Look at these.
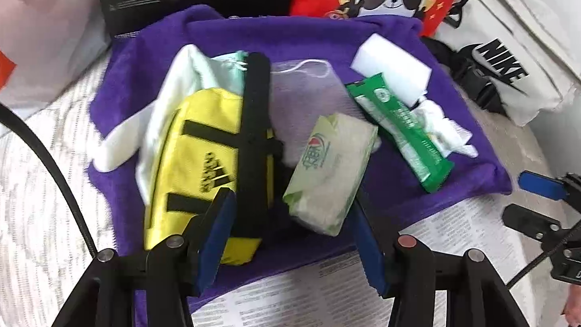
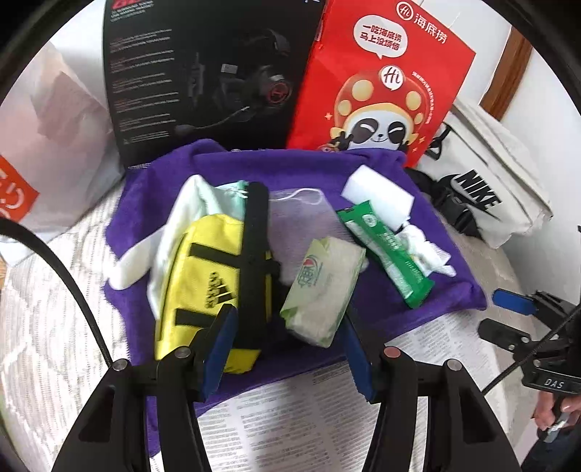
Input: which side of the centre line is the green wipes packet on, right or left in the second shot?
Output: right
